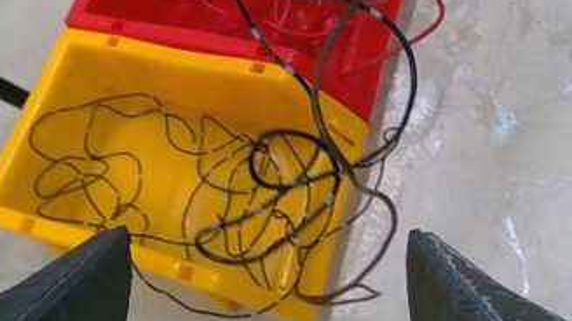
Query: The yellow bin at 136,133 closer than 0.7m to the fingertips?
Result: Yep
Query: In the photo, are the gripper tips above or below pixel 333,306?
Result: Above
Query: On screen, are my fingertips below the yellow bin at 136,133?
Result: Yep
